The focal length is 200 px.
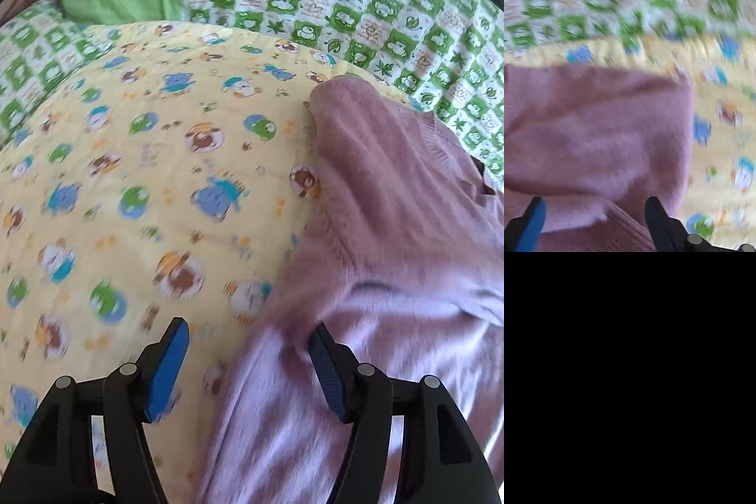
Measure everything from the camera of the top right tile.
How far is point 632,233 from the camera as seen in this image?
125mm

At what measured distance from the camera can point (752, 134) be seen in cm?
17.7

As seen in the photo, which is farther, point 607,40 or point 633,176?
point 607,40

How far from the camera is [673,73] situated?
8.37 inches

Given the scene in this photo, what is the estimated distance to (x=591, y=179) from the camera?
0.144 m

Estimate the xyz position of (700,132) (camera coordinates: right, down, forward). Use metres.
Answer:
(0.068, 0.005, 0.180)

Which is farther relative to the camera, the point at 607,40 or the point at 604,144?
the point at 607,40

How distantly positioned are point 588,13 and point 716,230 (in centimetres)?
27.9

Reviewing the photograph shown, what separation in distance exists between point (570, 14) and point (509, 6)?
8.6cm

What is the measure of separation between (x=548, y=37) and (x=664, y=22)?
0.533 feet

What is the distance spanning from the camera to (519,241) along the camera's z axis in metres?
0.060

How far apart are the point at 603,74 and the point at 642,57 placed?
2.29 inches

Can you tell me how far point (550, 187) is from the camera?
14.0 centimetres

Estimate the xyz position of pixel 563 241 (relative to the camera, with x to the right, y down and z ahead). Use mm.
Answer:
(-47, 86, 122)

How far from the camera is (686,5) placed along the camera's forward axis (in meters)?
0.210

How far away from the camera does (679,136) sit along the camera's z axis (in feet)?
0.531

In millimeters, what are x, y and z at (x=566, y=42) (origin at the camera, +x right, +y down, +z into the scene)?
(-84, -118, 248)

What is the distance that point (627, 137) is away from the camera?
161 mm

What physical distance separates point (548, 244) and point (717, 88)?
22.1 centimetres

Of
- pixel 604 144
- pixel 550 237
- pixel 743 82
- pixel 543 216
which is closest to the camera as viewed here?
pixel 543 216

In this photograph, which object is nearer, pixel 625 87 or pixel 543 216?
pixel 543 216

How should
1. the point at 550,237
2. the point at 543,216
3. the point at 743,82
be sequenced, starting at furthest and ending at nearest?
the point at 743,82 → the point at 550,237 → the point at 543,216

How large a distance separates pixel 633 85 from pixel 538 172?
11.8 cm
